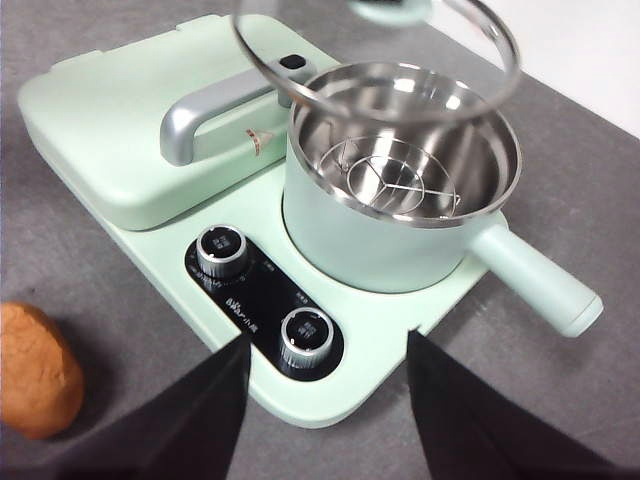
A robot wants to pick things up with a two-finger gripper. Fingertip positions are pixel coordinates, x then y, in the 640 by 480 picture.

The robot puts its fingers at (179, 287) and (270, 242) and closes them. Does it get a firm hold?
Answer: No

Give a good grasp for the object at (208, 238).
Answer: [[185, 265], [256, 248]]

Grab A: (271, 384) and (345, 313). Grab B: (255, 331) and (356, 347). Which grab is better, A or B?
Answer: B

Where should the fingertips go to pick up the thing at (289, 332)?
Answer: [[264, 329], [347, 353]]

